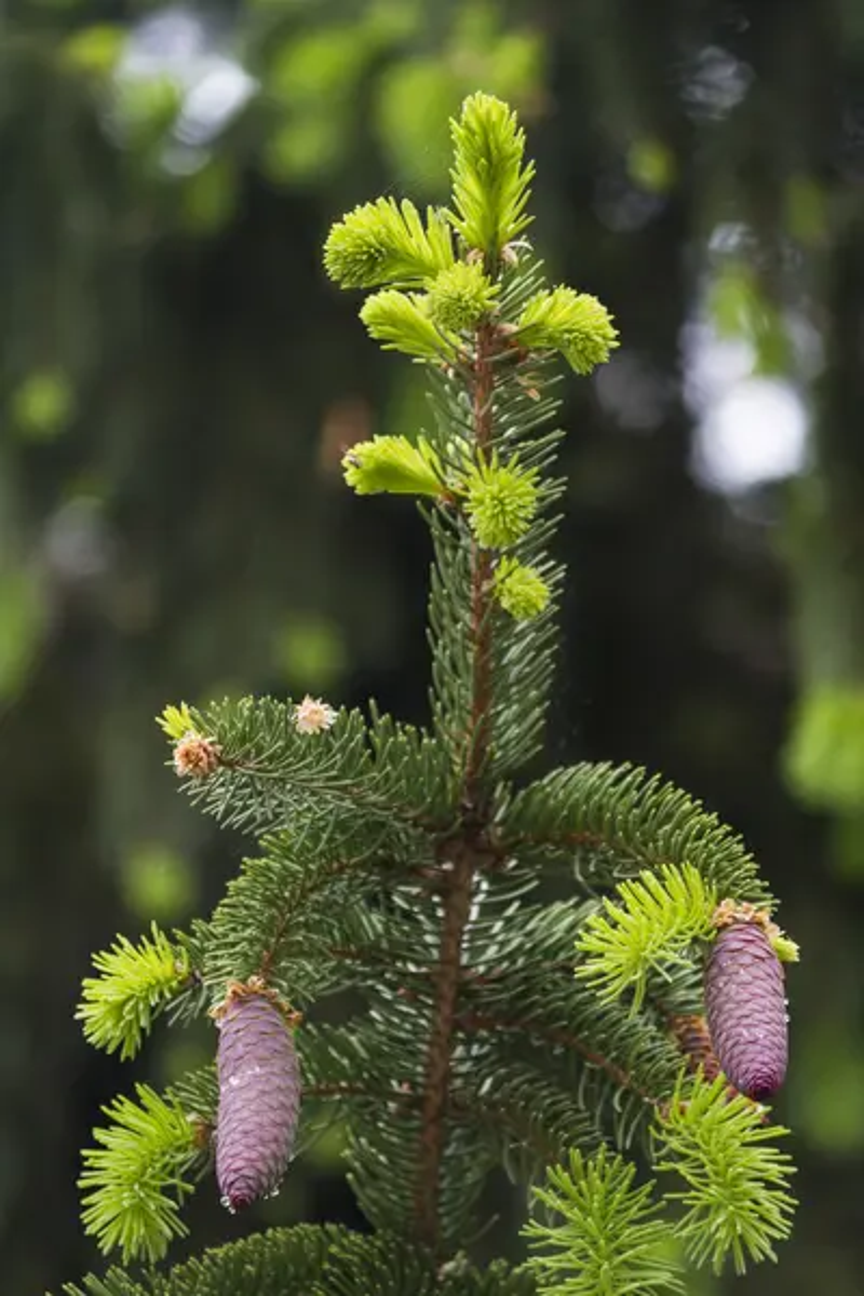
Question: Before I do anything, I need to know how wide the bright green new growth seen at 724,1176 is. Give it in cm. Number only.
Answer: 2.8

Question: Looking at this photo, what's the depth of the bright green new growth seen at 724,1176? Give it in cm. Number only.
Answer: 52.4

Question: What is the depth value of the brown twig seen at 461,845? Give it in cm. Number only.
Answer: 60.3

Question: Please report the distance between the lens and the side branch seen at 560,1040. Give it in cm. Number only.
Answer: 60.8

